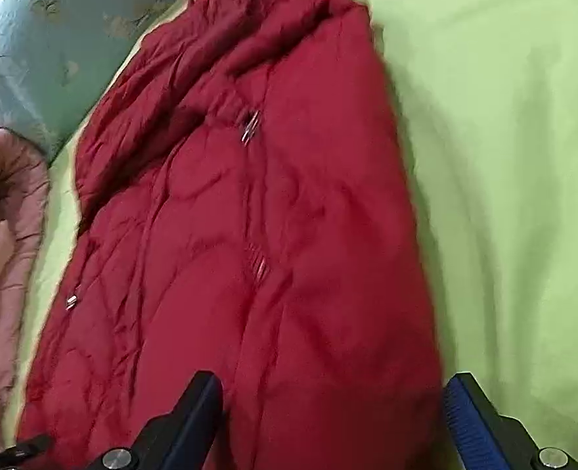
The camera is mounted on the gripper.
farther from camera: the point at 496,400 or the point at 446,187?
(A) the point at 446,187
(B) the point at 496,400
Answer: (A)
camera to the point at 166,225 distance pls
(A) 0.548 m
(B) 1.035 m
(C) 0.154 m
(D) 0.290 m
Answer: (D)
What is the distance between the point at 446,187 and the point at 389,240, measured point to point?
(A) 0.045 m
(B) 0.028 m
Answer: (A)
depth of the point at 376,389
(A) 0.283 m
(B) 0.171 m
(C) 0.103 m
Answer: (C)
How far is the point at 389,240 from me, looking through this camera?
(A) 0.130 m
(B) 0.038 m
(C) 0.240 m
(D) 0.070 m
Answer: (A)
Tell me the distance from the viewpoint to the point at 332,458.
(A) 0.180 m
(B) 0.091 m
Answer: (B)
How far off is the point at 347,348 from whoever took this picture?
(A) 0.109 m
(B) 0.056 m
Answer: (A)
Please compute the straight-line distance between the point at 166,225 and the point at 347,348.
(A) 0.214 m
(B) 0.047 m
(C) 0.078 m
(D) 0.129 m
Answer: (A)
